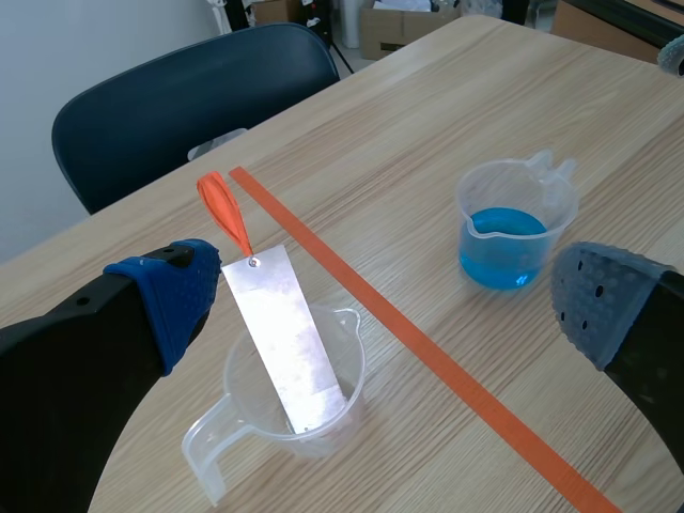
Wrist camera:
nearer the camera? the orange-red tag at (220, 206) or the dark blue chair at (182, 102) Answer: The orange-red tag
Looking at this photo, is the point at (246, 487) or the point at (122, 324) farther from where the picture was taken? Answer: The point at (246, 487)
How far are the orange-red tag at (220, 206) and the point at (246, 487) from each other? I need it in inches. Answer: 8.0 in
What distance is there between the metal strip at (283, 335) and the dark blue chair at (182, 102)? I need it in inches. Answer: 19.4 in
